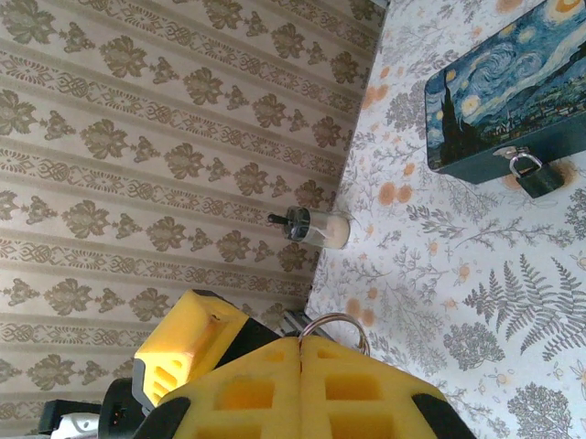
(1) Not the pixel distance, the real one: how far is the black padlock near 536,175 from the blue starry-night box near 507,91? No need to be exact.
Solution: Approximately 9 cm.
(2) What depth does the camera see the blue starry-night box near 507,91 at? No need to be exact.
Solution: Depth: 35 cm.
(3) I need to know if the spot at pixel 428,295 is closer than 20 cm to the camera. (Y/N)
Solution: N.
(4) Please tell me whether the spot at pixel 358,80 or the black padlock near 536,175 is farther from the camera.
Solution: The spot at pixel 358,80 sits farther back.
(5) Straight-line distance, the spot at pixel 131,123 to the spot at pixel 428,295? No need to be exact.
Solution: My estimate is 56 cm.
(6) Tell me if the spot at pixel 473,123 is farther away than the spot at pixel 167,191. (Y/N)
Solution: N.
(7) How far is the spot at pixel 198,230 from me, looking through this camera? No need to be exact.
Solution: Its depth is about 70 cm.
